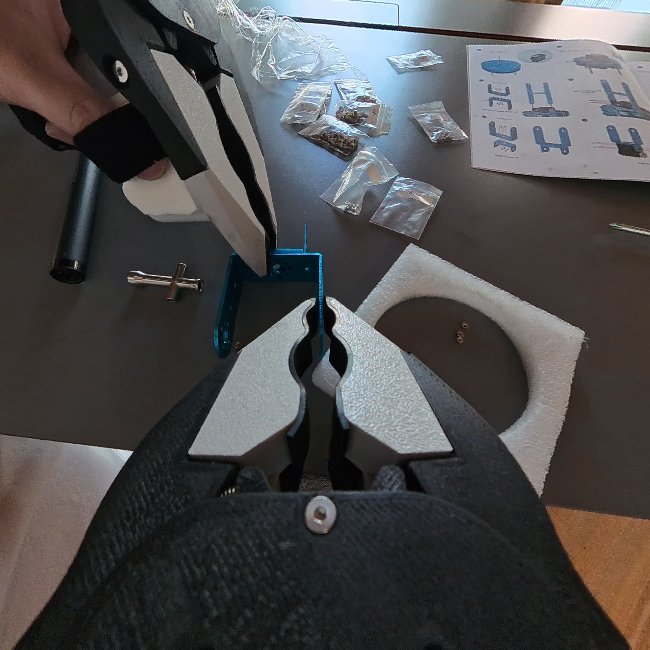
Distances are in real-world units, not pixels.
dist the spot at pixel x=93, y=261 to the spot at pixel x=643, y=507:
0.35 m
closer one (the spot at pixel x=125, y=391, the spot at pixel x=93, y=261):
The spot at pixel x=125, y=391
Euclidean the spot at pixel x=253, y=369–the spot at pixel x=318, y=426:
0.07 m
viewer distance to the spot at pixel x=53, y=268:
0.17 m
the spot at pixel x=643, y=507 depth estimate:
0.13 m
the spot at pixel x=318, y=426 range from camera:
0.15 m
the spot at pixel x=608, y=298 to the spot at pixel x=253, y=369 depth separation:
0.10 m
